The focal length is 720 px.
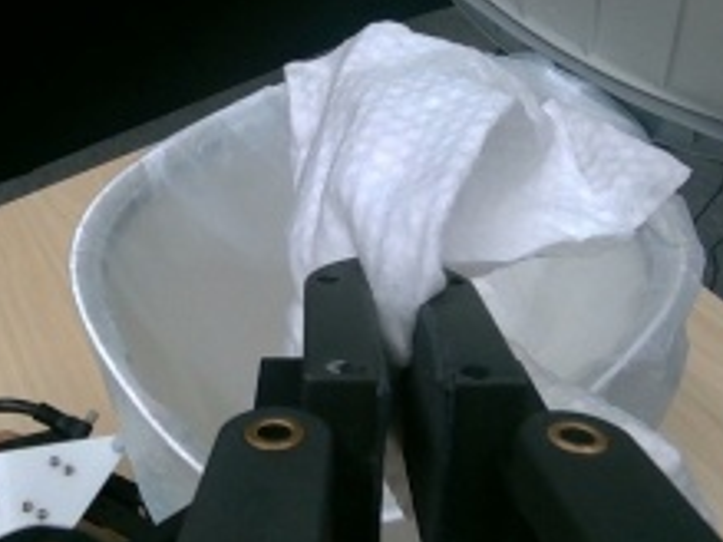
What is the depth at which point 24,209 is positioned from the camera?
60.0 centimetres

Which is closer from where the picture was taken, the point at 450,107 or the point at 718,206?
the point at 450,107

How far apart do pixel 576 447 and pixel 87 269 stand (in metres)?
0.210

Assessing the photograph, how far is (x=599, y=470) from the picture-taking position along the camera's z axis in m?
0.065

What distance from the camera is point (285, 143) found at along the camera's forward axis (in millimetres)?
310

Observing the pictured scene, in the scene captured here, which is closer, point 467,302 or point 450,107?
point 467,302

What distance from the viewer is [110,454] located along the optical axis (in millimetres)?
317

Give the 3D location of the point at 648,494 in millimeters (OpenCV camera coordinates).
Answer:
(24, 19, 62)

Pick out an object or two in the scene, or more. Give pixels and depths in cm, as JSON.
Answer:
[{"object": "towel", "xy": [453, 156], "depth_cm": 10.9}]

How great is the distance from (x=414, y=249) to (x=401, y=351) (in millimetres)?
14

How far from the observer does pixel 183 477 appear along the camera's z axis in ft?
0.692

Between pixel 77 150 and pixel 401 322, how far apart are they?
58.20 inches

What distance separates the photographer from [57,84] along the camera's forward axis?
1.309 metres

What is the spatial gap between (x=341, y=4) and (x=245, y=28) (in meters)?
0.235

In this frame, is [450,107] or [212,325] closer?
[450,107]

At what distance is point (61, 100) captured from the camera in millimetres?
1336

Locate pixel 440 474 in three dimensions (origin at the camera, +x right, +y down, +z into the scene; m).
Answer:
(0.008, 0.022, 0.078)

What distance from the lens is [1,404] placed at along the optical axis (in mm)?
330
